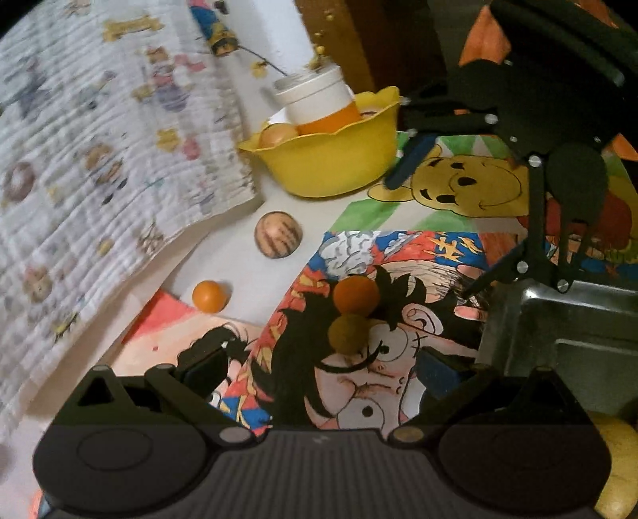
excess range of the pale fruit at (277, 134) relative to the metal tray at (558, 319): 0.170 m.
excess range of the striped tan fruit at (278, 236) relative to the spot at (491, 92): 0.154 m.
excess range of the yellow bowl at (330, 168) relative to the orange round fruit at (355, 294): 0.106 m.
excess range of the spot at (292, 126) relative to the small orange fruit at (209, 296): 0.062 m.
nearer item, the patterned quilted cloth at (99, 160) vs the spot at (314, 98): The patterned quilted cloth at (99, 160).
